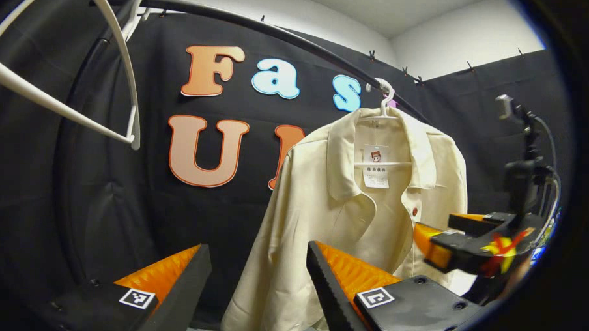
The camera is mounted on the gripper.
Compare the depth of the point at [417, 61] and the point at [96, 83]; which is closer to the camera?
It looks like the point at [96, 83] is nearer.
How far is the point at [103, 196] from where the picture was taken? Report lengths in millimeters. A rough figure will do.
549 millimetres or so.
I'm trying to tell which is farther from the camera, the point at [387, 37] or the point at [319, 100].
The point at [387, 37].
The point at [305, 77]: less than 2000 millimetres from camera? Reply YES or NO.
YES
Is it more than 400 millimetres from the camera to the point at [223, 4]? Reply YES or NO.
YES
what's the real distance the point at [103, 196] to the point at [96, 83]
Report lengths in millimeters. A rough figure will do.
Estimated: 527 millimetres.
Measure the straight-line distance from the point at [305, 77] to the point at [417, 61]. Report lengths in millimeters. A rough figure will do.
Straight line: 1934 millimetres.
